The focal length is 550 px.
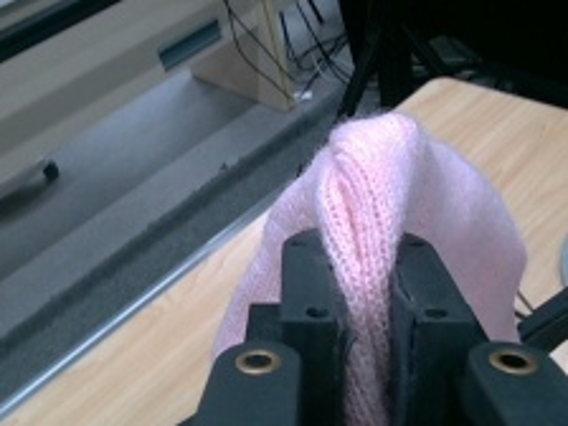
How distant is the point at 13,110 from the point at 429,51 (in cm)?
107.9

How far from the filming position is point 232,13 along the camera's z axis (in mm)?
1612

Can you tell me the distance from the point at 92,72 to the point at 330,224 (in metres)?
1.446

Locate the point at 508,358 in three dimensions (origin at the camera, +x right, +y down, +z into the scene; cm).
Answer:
(3.0, 1.9, 7.1)

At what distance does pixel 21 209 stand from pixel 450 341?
193.9 centimetres

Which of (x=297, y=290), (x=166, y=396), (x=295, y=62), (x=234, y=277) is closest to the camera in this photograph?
(x=297, y=290)

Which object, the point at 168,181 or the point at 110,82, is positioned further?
the point at 168,181

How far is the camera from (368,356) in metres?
0.089

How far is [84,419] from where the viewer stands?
19.30 inches

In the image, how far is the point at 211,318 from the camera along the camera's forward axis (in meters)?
0.546

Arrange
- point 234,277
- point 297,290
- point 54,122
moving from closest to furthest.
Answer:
point 297,290 < point 234,277 < point 54,122

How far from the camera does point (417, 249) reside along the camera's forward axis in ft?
0.321

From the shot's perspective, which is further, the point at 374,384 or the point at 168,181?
the point at 168,181

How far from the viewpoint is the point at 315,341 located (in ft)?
0.256

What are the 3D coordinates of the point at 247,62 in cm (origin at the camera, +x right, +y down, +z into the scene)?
(-11.5, -47.8, 178.6)

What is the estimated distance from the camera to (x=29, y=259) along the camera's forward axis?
5.272ft

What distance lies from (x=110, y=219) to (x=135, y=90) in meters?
0.400

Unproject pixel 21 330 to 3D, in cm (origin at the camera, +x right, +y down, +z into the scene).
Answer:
(-67.1, 30.3, 140.6)

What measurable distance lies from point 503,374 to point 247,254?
54.0cm

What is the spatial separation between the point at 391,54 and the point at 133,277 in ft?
3.115

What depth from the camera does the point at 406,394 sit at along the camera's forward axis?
79 mm

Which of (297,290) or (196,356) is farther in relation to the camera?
(196,356)

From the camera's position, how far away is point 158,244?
5.028 ft
